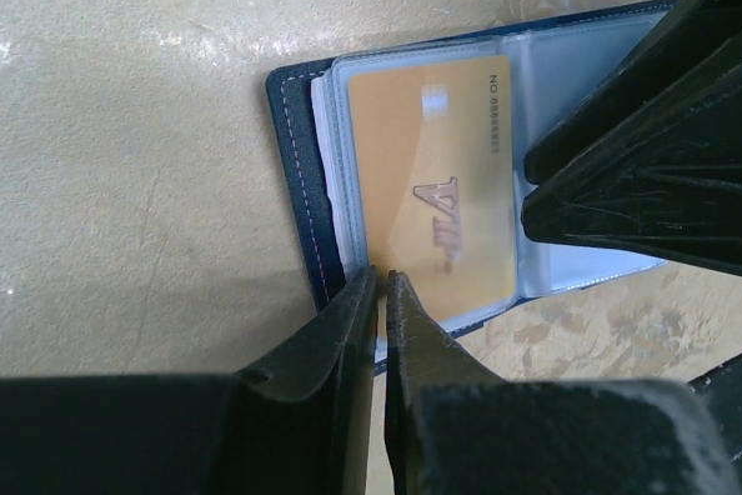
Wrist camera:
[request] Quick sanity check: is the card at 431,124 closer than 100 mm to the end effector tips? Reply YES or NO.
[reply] YES
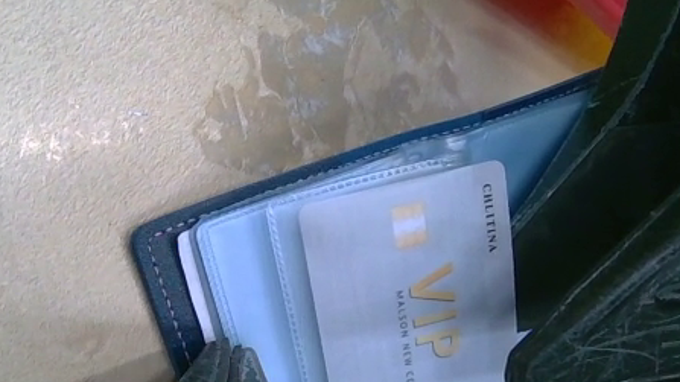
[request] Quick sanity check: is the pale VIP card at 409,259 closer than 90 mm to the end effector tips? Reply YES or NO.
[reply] YES
